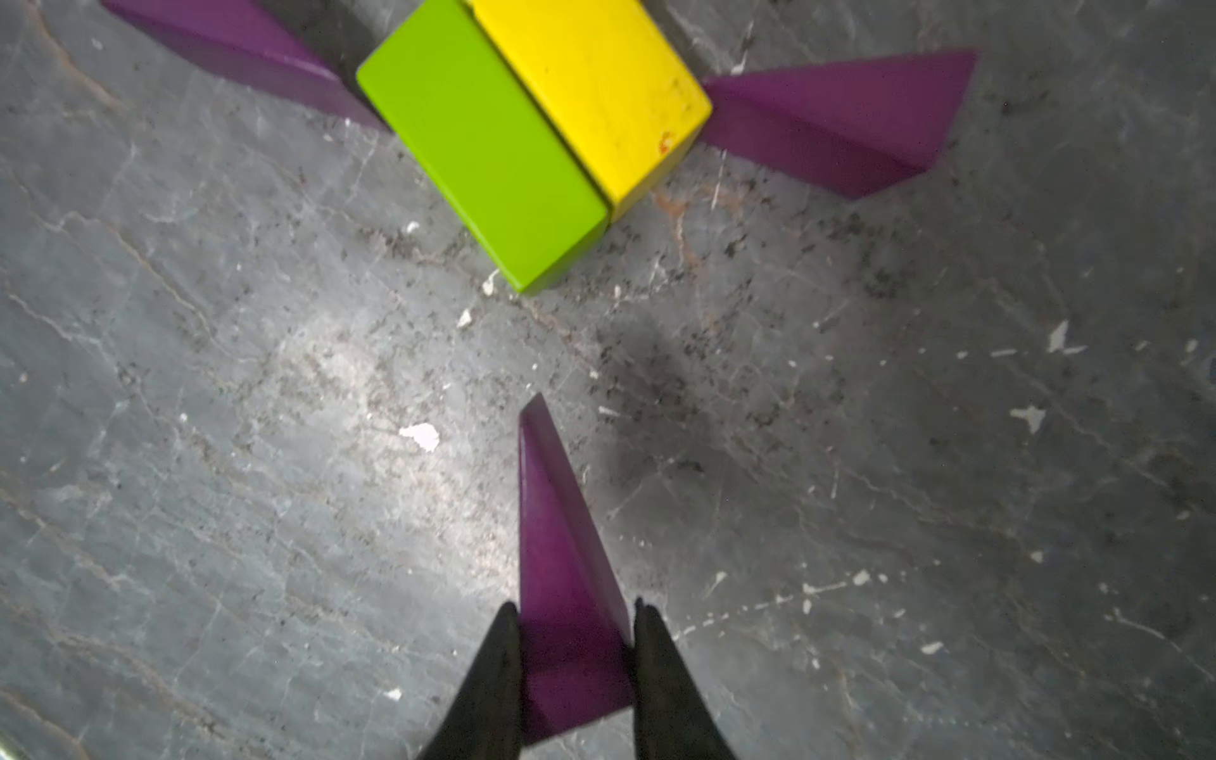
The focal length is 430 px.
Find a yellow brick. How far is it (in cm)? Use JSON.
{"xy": [618, 93], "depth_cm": 9.6}
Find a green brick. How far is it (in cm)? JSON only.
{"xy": [445, 90], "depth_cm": 9.6}
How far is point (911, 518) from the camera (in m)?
0.142
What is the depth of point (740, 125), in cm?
11.0
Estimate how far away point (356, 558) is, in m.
0.144
